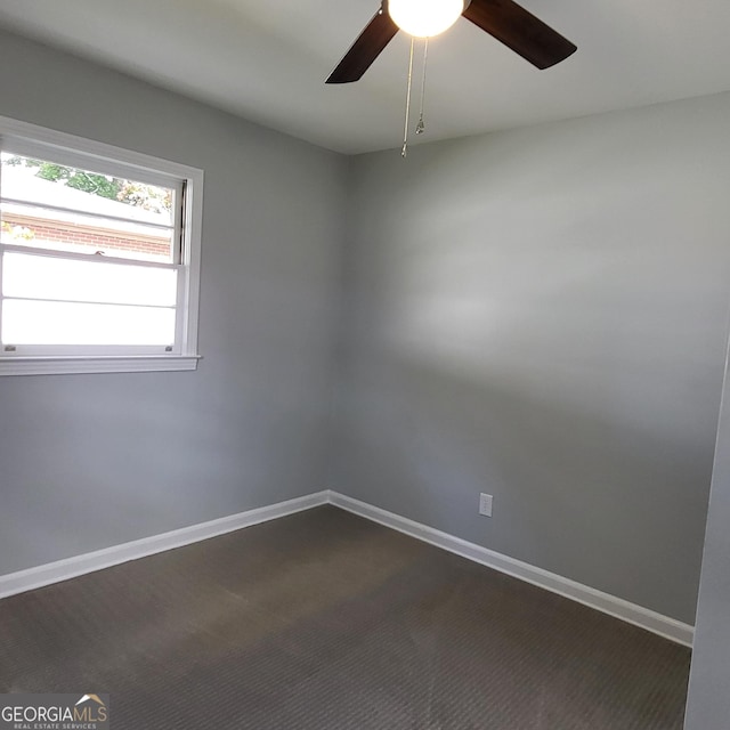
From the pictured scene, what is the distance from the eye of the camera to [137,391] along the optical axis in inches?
115

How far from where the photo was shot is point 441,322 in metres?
3.34

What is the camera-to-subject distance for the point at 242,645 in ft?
7.41

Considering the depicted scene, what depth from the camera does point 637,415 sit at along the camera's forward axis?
8.54 feet

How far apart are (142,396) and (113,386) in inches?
6.5

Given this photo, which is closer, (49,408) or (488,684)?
(488,684)

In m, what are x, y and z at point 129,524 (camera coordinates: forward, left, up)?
(2.94, 1.29, -0.87)

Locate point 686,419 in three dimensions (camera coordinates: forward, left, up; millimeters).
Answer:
(2461, -1478, -249)

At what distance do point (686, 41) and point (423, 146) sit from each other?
5.38ft

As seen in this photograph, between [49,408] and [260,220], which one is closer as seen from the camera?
[49,408]

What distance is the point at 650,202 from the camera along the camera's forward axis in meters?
2.55

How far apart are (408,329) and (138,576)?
6.92 ft

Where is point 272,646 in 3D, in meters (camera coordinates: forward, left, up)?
(2.26, 0.39, -1.19)

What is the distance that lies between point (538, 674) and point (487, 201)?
241cm

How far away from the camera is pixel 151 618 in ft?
7.86

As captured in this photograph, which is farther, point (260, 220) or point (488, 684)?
point (260, 220)

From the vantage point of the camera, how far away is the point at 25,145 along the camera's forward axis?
2455 mm

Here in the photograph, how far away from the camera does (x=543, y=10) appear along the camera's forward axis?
1.85 metres

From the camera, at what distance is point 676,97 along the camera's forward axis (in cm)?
244

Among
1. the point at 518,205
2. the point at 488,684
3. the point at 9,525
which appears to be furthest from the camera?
the point at 518,205

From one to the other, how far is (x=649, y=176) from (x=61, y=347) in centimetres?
297

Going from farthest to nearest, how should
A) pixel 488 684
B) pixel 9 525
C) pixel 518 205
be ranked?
1. pixel 518 205
2. pixel 9 525
3. pixel 488 684

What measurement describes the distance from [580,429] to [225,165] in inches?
97.5
